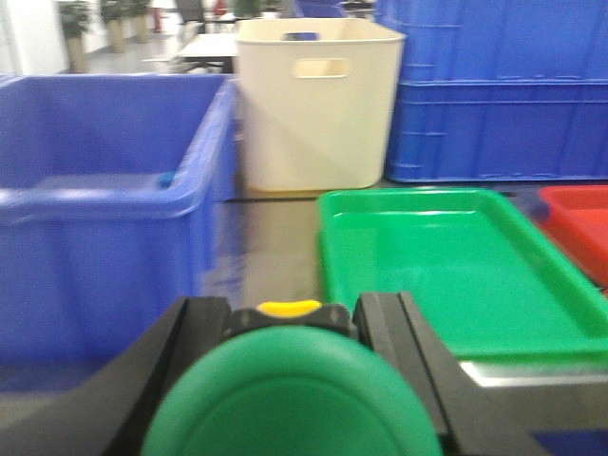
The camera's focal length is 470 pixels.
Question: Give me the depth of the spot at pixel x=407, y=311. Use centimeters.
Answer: 10.4

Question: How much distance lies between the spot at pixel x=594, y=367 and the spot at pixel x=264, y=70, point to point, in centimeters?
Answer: 49.5

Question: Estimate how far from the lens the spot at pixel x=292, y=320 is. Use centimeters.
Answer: 10.0

